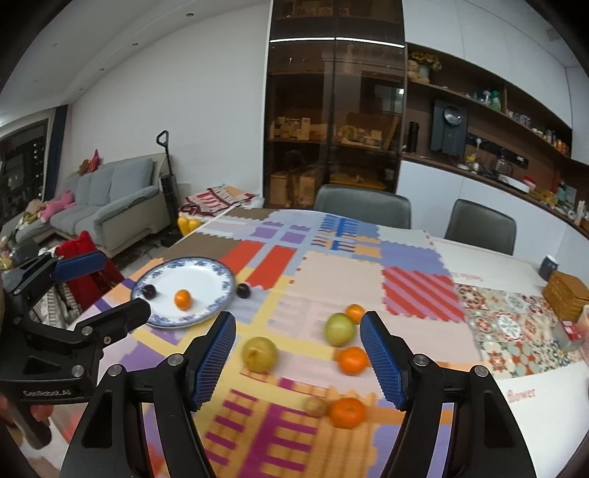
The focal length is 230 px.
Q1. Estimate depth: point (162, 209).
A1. about 1968 millimeters

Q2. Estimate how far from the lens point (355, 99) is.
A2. about 1086 millimeters

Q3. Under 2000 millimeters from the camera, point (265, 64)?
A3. yes

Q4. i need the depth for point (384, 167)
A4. about 1273 millimeters

